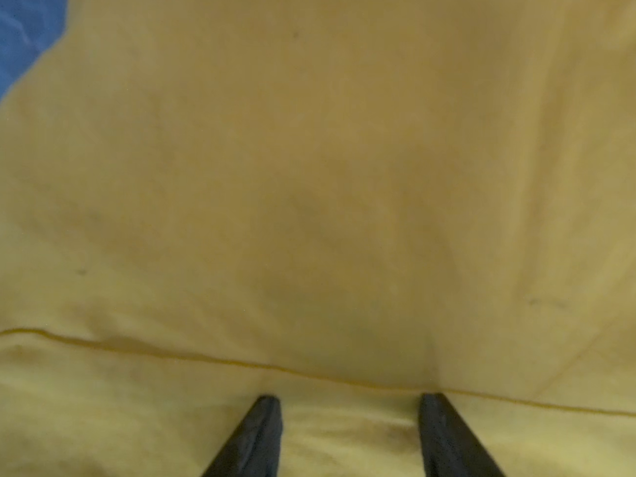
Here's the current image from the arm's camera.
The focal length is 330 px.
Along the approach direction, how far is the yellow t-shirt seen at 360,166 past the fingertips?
I'd say 18 mm.
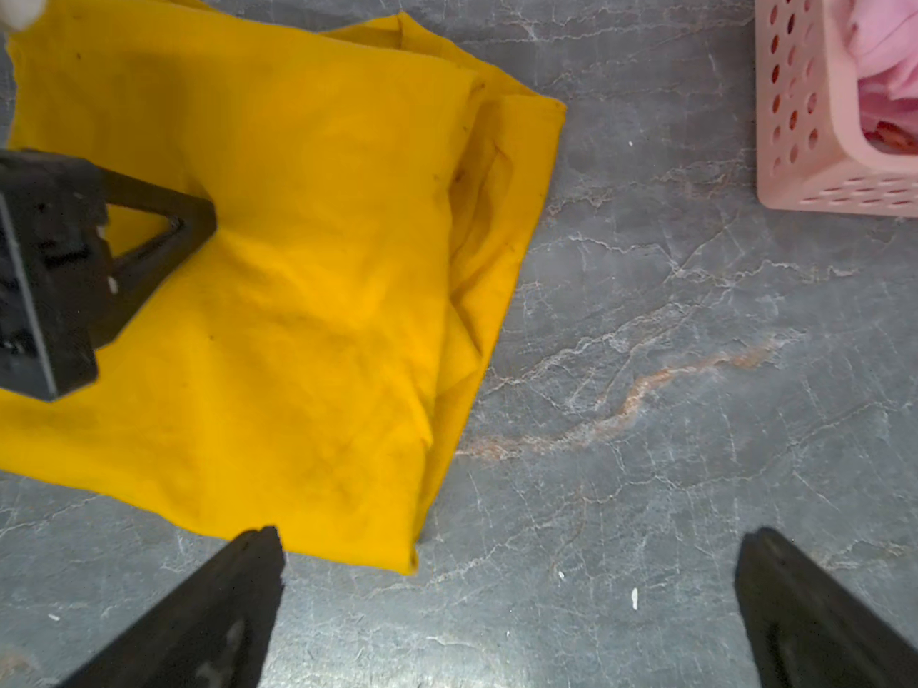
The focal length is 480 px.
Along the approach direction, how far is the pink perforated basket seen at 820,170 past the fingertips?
I'd say 130 mm.
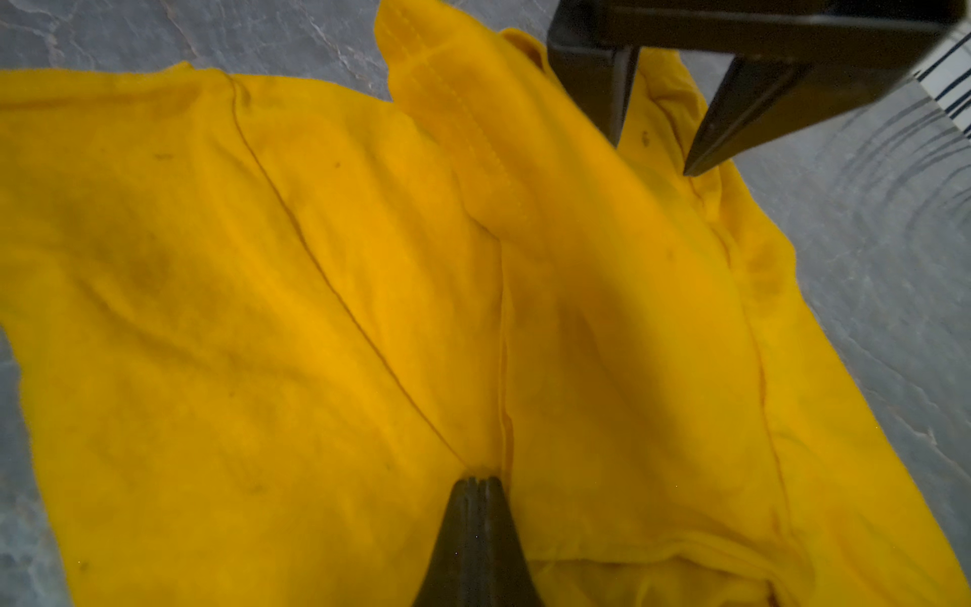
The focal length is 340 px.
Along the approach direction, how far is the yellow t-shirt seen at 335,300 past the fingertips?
I'd say 29 mm.
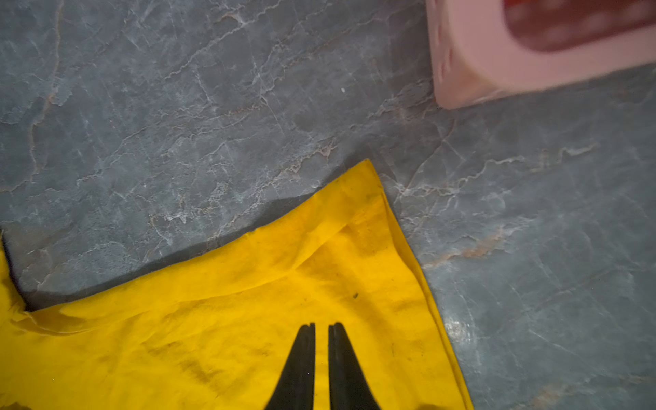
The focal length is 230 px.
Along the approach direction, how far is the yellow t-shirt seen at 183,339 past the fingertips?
I'd say 68 mm.
